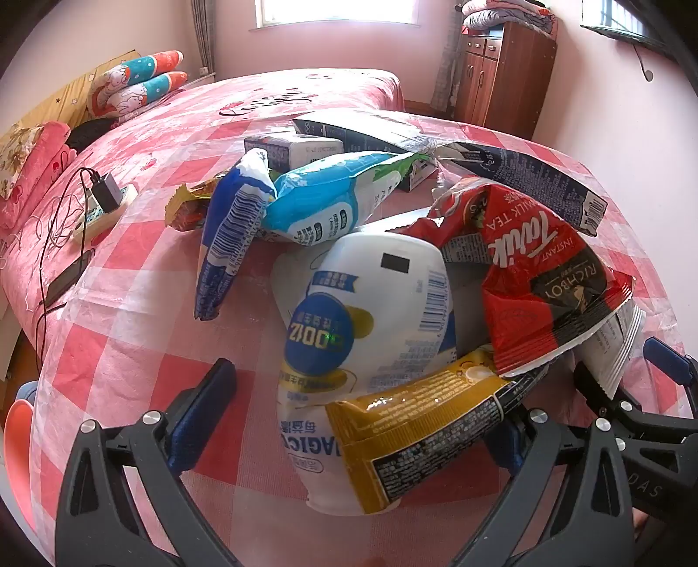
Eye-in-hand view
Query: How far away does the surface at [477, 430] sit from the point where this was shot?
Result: 0.059m.
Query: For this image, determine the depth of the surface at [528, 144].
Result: 0.287m.
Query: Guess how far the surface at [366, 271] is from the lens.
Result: 0.069m.
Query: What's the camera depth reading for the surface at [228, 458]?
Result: 0.088m.
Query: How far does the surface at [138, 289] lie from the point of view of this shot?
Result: 0.141m.
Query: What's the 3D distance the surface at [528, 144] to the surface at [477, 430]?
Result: 0.410m.
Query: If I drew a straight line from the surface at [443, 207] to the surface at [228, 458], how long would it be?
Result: 0.140m.
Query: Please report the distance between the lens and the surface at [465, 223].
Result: 0.092m.
